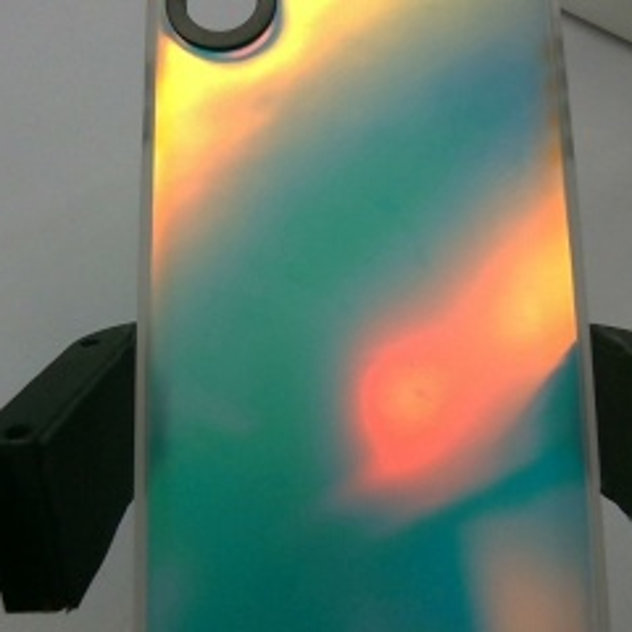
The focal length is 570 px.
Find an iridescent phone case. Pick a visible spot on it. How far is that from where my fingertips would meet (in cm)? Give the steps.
Where the fingertips would meet: pixel (364, 354), depth ≈ 11.4 cm
Iridescent phone case: pixel (372, 485), depth ≈ 7.9 cm
Ahead = object depth - fingertip depth = 7.9 - 11.4 = -3.5 cm
Right of the fingertips ≈ -0.2 cm
Down from the fingertips ≈ 1.6 cm
Total distance = √(ahead² + right² + down²) = √((-3.5)² + (-0.2)² + 1.6²) = 3.9 cm
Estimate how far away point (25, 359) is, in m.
0.189
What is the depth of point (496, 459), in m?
0.080
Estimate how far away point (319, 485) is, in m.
0.078
